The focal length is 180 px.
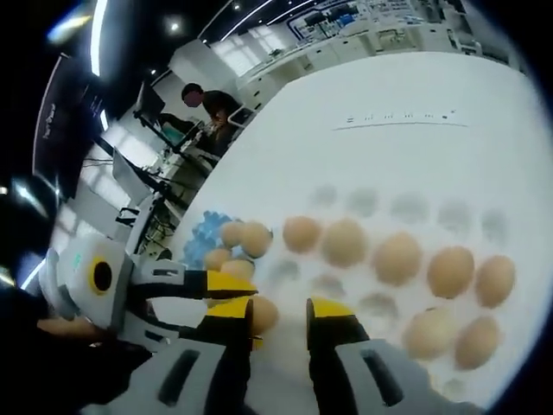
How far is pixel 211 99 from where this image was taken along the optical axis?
1568 mm

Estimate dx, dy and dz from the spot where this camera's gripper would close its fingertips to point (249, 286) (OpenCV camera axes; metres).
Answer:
(-0.040, 0.013, 0.032)

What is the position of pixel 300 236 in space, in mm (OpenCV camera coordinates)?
(21, 24, 188)

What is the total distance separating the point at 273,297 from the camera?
0.598ft

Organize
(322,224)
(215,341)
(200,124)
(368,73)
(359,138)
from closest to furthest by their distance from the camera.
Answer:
1. (215,341)
2. (322,224)
3. (359,138)
4. (368,73)
5. (200,124)

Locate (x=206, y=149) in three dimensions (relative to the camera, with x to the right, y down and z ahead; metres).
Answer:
(-0.881, -0.779, 1.975)

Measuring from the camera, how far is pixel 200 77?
2.910 meters

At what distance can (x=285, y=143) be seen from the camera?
42.4 cm

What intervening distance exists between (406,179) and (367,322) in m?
0.179

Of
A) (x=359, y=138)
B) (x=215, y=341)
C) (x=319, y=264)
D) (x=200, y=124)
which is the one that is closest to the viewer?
(x=215, y=341)

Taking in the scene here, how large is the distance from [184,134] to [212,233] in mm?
1610

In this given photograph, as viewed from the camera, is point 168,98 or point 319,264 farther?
point 168,98

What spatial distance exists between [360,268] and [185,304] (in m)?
0.345

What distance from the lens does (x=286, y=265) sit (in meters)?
0.196

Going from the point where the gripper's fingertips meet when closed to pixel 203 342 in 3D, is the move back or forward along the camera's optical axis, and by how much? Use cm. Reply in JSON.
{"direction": "back", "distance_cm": 7.6}

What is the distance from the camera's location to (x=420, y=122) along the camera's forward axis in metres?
0.216

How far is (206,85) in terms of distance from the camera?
306.1 centimetres

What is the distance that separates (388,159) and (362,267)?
173 mm

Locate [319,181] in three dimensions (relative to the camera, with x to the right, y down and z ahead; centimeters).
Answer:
(6.3, -5.2, 28.4)

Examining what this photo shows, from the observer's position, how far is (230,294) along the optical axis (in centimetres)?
15.2

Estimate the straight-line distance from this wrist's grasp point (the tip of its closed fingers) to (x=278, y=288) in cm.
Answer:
6.4

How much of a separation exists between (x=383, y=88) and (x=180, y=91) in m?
4.782

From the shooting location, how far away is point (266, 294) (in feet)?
0.619

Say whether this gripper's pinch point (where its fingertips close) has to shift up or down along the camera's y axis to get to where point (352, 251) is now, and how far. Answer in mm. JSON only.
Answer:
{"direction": "up", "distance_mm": 23}

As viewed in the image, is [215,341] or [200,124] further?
[200,124]

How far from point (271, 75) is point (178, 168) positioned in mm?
2135

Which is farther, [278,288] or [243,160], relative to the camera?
[243,160]
